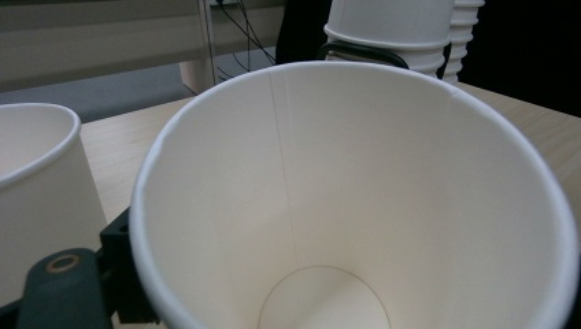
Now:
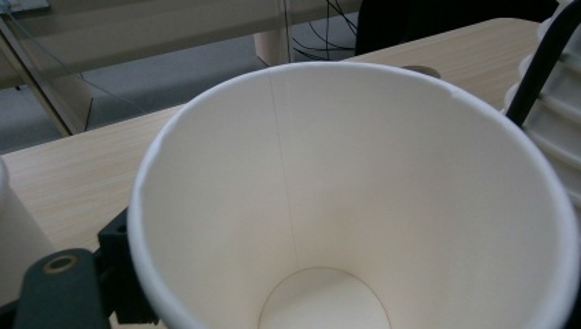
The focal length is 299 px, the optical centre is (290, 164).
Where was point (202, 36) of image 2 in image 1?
[125, 63]
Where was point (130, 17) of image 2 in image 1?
[44, 41]
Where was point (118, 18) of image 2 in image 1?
[29, 41]
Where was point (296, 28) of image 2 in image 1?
[220, 58]
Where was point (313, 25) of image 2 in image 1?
[236, 56]
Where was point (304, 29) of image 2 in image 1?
[228, 59]
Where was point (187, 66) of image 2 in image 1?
[108, 92]
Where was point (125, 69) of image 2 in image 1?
[34, 94]
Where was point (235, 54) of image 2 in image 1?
[159, 81]
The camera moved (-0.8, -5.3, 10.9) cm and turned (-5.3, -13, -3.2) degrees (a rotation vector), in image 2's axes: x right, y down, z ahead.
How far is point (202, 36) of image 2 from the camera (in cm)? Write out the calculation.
Match in image 1: (125, 63)
Lens distortion: small
Without the rotation = (125, 63) rotated by (5.3, 13, 3.2) degrees = (207, 35)
Parallax in x = 207 - 202 = 5 px, too small to triangulate
Depth ~ 147.0 cm
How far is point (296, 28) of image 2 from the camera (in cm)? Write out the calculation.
Match in image 1: (220, 58)
Lens distortion: small
Without the rotation = (220, 58) rotated by (5.3, 13, 3.2) degrees = (295, 27)
Parallax in x = 295 - 296 = -1 px, too small to triangulate
Depth ~ 186.2 cm
